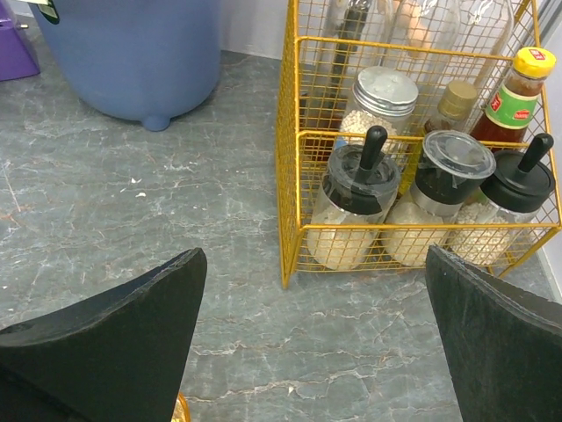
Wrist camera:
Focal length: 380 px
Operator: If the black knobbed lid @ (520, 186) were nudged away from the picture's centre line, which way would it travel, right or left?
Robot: Right.
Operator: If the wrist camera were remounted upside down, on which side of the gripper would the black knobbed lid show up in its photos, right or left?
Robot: Left.
